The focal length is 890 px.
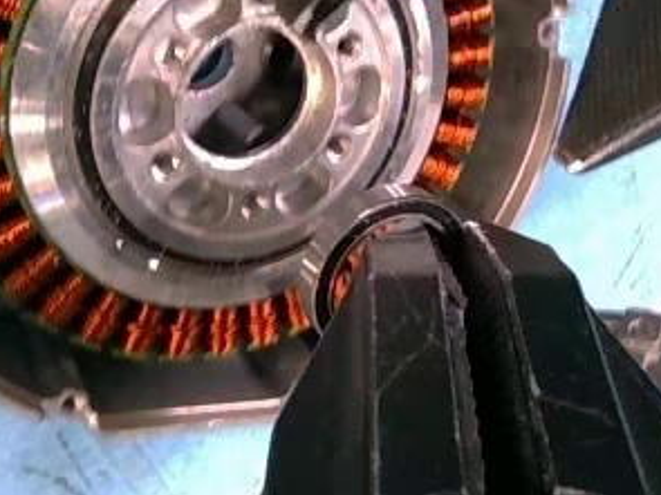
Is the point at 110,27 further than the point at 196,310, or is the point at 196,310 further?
the point at 196,310

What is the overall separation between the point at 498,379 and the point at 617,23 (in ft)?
0.26

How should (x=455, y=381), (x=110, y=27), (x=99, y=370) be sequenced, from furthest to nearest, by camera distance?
(x=99, y=370) > (x=110, y=27) > (x=455, y=381)

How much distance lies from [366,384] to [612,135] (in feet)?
0.24

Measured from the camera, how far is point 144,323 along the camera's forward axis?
0.432 ft

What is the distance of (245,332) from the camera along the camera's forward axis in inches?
5.47

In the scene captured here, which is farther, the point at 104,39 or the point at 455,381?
the point at 104,39

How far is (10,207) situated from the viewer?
0.12 m

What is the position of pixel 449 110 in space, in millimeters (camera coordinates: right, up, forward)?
(19, 22, 139)

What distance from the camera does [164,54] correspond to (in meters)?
0.12

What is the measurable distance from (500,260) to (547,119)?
74mm

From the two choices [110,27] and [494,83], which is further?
[494,83]

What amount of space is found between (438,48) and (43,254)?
0.07 m

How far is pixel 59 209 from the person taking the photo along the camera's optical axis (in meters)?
0.12

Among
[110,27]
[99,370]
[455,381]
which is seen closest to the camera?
[455,381]

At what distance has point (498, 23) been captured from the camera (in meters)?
0.15

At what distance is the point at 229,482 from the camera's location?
0.18 m

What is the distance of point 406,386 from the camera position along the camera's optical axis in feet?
0.22

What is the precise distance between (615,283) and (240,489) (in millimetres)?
101

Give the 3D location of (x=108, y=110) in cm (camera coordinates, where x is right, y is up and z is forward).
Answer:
(-2.9, 1.8, 11.6)

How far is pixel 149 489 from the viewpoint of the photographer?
0.17m

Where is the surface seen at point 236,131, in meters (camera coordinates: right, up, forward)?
(-0.013, 0.017, 0.127)
